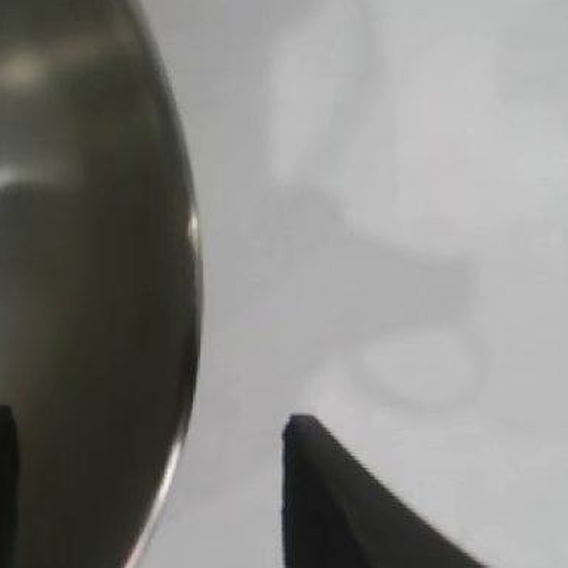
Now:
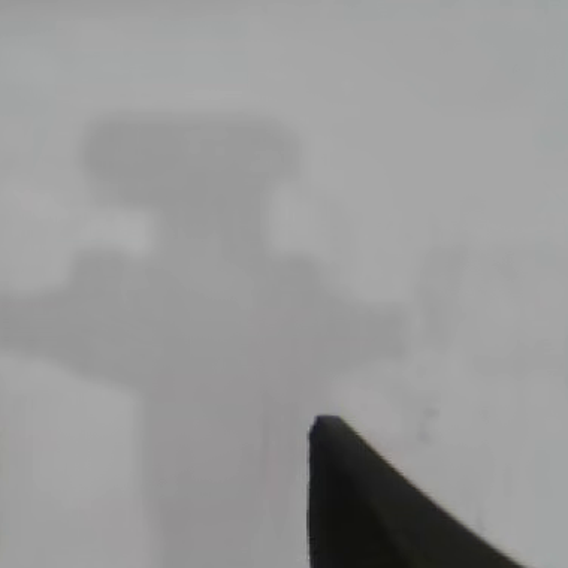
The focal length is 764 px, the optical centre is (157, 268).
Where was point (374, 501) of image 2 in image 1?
on the gripper
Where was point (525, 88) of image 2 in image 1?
out of view
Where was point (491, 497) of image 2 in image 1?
out of view
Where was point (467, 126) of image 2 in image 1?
out of view
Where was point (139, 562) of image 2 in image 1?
out of view
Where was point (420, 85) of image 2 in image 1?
out of view
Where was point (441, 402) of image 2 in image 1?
out of view
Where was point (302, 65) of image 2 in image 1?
out of view
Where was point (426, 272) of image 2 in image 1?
out of view
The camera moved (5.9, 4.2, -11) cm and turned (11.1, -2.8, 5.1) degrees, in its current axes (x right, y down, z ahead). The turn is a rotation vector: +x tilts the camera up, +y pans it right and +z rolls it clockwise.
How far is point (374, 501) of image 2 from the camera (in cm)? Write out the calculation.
Match in image 1: it moves with the camera, so can't triangulate
Depth ≈ 9.5 cm
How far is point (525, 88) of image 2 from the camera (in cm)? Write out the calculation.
Match in image 1: out of view, so can't triangulate
Depth ≈ 31.2 cm
